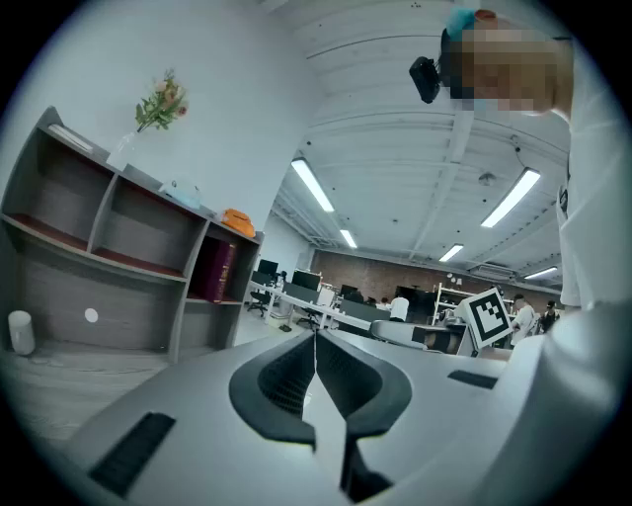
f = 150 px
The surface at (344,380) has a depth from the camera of 7.2 cm.
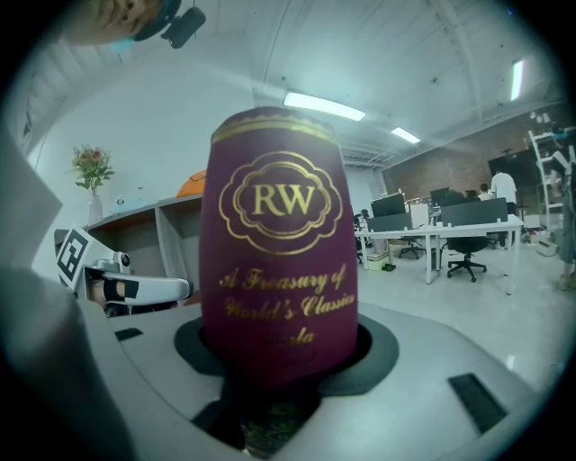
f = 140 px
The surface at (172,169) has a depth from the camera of 38.6 cm.
